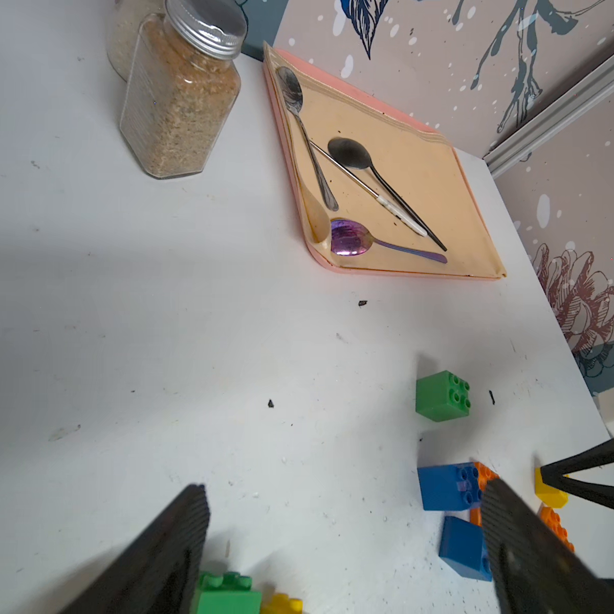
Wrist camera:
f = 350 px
> What gripper opening do I need for the green brick at x=443, y=391?
The real-world width of the green brick at x=443, y=391 is close to 0.048m.
> From the blue brick at x=463, y=553, how far is the green brick at x=443, y=391?
The actual distance between the blue brick at x=463, y=553 and the green brick at x=443, y=391 is close to 0.120m.
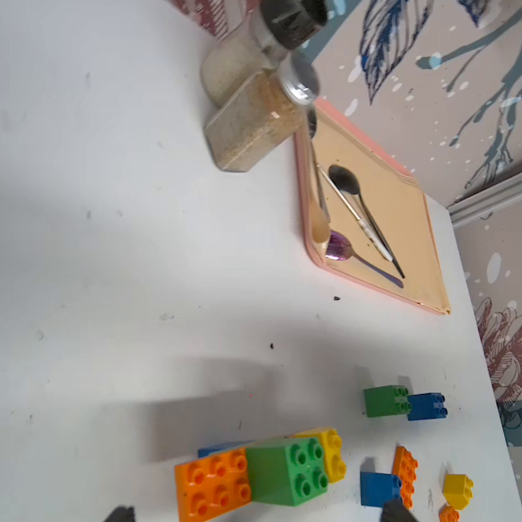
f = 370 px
> From the blue brick at x=379, y=486, how far is the orange brick at x=214, y=488?
The actual distance between the blue brick at x=379, y=486 and the orange brick at x=214, y=488 is close to 0.248m.
